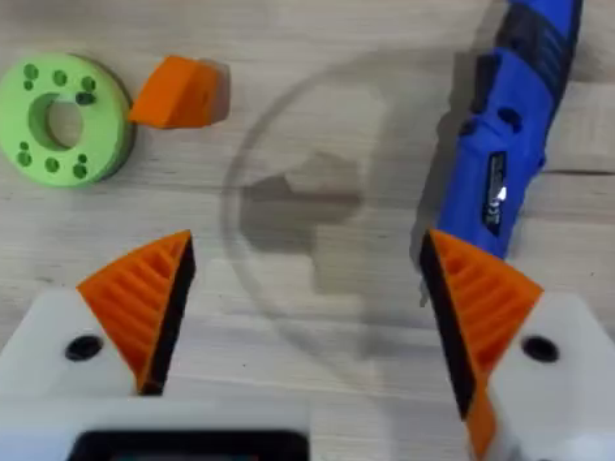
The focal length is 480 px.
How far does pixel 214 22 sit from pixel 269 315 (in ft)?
0.69

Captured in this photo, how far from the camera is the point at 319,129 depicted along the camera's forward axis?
32.5 centimetres

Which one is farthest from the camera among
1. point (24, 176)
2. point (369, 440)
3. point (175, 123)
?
point (369, 440)

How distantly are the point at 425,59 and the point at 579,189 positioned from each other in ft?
0.45

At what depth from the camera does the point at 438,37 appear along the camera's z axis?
30.9 centimetres

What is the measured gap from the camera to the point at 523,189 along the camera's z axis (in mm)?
294

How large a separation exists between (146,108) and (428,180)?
18.9cm

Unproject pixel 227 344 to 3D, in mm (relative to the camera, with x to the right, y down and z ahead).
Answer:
(-61, 87, 364)

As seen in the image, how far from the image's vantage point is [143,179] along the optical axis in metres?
0.34

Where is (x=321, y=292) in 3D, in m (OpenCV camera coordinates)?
(0.010, 0.045, 0.351)

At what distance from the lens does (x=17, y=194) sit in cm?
34.4

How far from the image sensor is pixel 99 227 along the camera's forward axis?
1.139 ft

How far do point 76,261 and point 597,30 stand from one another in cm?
39.1

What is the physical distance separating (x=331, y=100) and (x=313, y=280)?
0.13m

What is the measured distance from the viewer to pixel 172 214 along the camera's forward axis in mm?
342

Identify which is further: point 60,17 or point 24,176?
point 24,176

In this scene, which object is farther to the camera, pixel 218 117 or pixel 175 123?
pixel 218 117

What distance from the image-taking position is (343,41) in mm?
311

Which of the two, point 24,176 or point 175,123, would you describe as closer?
point 175,123

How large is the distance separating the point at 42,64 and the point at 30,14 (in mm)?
44

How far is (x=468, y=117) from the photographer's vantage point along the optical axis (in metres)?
0.30

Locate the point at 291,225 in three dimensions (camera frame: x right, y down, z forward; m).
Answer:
(-0.012, -0.003, 0.341)

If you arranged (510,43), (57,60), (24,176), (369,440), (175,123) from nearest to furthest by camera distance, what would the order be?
(175,123)
(510,43)
(57,60)
(24,176)
(369,440)
